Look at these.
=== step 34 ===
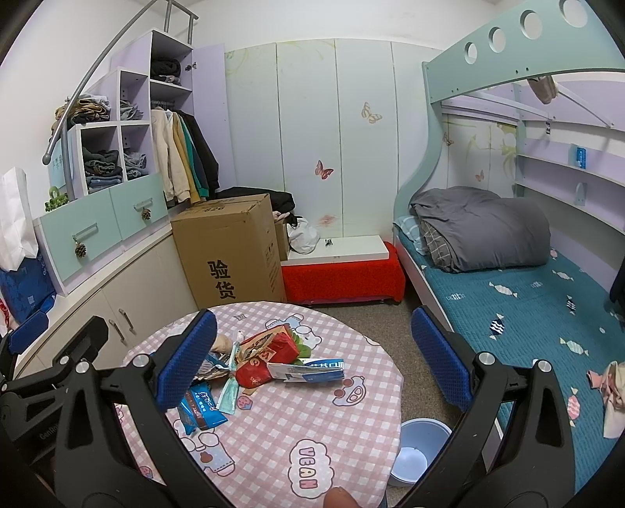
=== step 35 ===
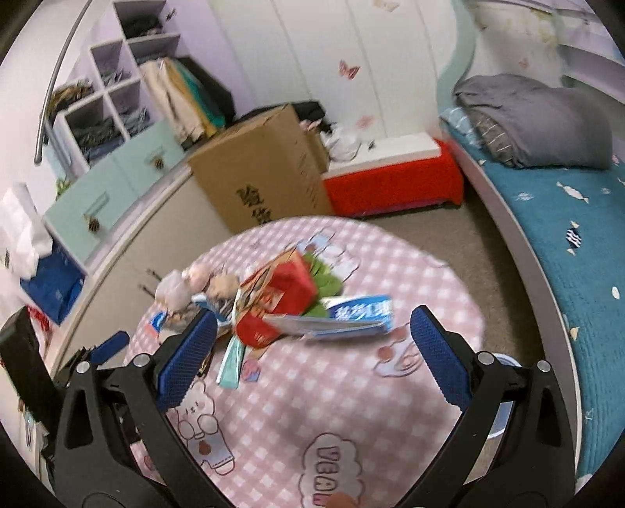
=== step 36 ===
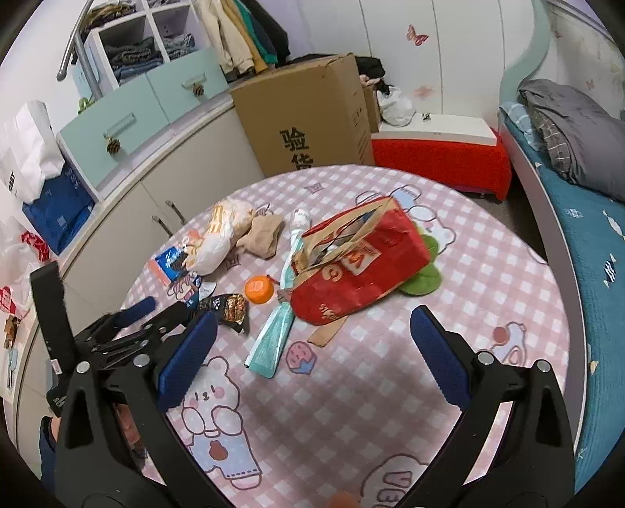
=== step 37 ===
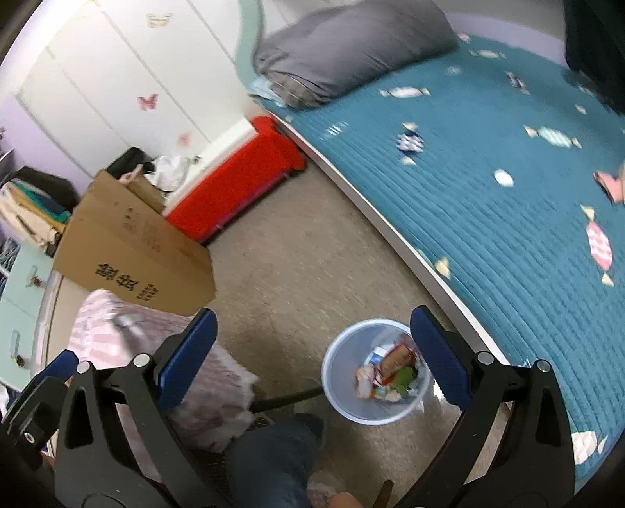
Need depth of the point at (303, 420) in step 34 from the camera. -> 0.9 feet
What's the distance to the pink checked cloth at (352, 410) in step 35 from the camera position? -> 0.6 feet
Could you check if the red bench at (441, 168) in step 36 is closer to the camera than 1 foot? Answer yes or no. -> no
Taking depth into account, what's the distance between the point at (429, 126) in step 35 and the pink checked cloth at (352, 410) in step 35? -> 5.2 feet
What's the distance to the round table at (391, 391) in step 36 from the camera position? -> 0.5 feet
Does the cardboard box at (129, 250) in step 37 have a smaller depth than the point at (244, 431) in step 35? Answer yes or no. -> no
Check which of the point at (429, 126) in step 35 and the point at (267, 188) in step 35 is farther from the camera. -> the point at (429, 126) in step 35
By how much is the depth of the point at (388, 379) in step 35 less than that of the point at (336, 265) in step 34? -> 4.2 feet
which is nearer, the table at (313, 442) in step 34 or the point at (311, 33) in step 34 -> the table at (313, 442) in step 34
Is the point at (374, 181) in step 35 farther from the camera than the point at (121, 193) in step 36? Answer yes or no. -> yes
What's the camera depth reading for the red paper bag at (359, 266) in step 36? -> 0.6 feet
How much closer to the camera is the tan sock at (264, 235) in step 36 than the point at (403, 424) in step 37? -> 0.9 feet
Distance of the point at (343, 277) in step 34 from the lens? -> 4.9 feet
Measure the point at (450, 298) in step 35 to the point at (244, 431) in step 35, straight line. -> 0.9 feet
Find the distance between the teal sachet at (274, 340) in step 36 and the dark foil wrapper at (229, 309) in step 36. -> 0.2 feet
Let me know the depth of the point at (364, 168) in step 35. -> 4.1 feet
